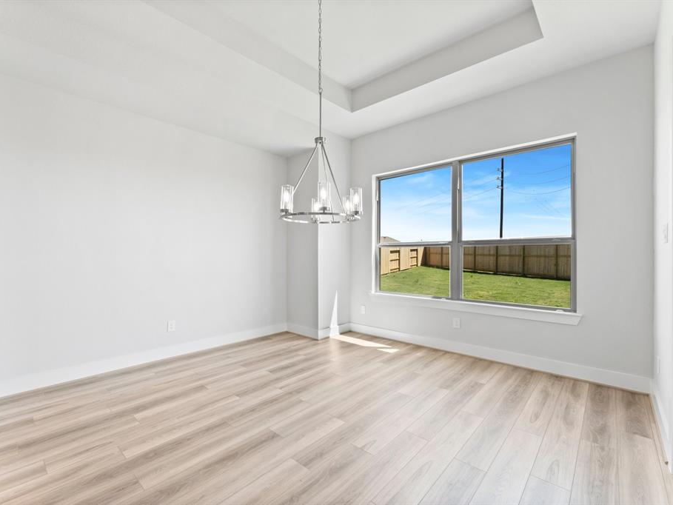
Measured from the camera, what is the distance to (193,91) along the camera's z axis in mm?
3044

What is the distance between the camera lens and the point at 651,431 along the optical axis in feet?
7.20

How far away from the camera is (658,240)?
8.16ft

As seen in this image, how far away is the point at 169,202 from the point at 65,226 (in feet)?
3.31

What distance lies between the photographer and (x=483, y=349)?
366cm

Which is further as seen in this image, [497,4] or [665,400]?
[497,4]

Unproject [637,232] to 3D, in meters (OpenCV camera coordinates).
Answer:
(2.50, -0.16, 2.82)

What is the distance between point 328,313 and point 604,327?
3002 millimetres

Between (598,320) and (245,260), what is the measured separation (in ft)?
12.8

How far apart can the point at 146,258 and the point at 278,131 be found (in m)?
2.09

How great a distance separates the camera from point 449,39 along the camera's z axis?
3.08m

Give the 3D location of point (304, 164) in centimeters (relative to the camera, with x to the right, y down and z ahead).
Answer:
(-45, -124, 467)

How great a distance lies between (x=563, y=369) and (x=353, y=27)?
11.9ft

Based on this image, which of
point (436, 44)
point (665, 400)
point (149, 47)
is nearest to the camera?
point (665, 400)

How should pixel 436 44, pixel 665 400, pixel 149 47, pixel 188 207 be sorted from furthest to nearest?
pixel 188 207
pixel 436 44
pixel 149 47
pixel 665 400

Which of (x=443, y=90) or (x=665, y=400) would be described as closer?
(x=665, y=400)

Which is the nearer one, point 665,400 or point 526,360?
point 665,400

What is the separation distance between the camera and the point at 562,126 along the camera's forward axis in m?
3.18

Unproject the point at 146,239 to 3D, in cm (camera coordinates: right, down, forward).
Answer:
(-207, -14, 357)

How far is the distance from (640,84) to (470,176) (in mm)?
1551

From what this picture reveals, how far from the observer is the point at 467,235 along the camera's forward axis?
392 cm

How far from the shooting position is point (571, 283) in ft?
10.4

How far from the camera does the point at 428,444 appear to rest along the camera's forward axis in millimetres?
2064
